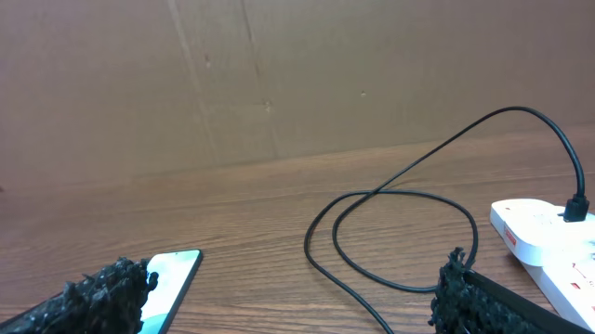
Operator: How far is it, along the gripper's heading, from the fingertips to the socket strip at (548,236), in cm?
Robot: It's 13.8 cm.
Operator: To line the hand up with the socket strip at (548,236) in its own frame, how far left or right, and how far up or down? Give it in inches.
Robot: It's 8.6 in right and 3.6 in down.
